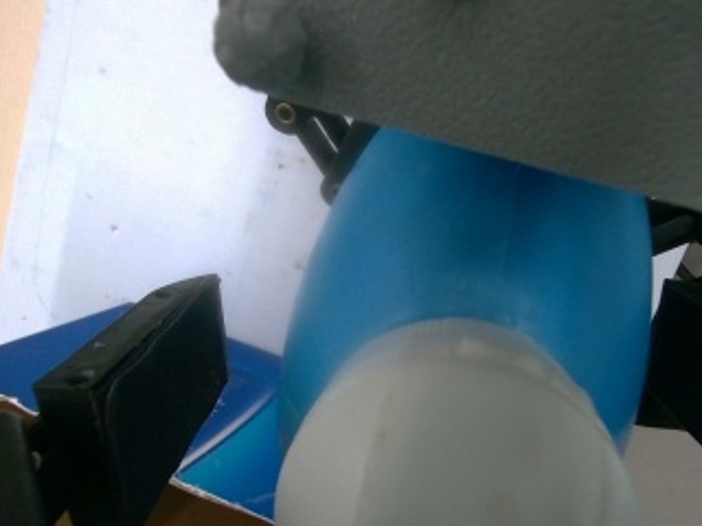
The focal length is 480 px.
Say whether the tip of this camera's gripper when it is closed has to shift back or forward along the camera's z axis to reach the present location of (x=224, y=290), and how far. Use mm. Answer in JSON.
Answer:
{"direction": "forward", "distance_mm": 278}

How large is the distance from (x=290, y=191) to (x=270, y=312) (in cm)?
9.7

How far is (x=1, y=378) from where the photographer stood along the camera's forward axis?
264 mm

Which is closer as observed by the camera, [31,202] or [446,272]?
[446,272]

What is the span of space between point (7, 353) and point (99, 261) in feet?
0.43

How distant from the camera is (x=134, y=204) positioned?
39.3 cm

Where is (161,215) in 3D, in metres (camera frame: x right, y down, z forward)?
(-0.150, -0.038, 0.390)

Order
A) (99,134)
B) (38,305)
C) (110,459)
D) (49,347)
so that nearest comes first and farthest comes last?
(110,459)
(49,347)
(99,134)
(38,305)

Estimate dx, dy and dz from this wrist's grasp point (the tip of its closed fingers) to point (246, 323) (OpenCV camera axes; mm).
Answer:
(-101, 41, 279)

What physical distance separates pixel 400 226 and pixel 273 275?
1.021 ft

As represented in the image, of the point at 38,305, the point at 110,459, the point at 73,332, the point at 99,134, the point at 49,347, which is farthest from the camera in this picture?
the point at 38,305

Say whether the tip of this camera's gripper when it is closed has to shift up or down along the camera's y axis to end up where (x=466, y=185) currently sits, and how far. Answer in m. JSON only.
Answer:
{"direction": "up", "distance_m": 0.020}

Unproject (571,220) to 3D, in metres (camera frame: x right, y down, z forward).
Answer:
(0.035, -0.007, 0.074)

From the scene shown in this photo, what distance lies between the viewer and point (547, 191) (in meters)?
0.07

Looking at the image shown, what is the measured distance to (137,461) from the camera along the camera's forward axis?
0.237 ft

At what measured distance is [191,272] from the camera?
0.39 metres

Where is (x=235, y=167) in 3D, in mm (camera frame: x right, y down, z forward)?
(-87, -73, 371)

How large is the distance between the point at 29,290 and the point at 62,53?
197 mm

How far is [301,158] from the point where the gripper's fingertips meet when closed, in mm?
267

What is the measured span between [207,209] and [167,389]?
318mm

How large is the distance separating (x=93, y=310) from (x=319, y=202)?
8.58 inches

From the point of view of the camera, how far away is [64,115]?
391 mm

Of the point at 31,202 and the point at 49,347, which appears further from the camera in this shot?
the point at 31,202

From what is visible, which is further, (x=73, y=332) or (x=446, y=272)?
(x=73, y=332)

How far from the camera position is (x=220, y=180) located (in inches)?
14.77

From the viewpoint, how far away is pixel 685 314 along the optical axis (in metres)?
0.08

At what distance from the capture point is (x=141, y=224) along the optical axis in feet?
1.29
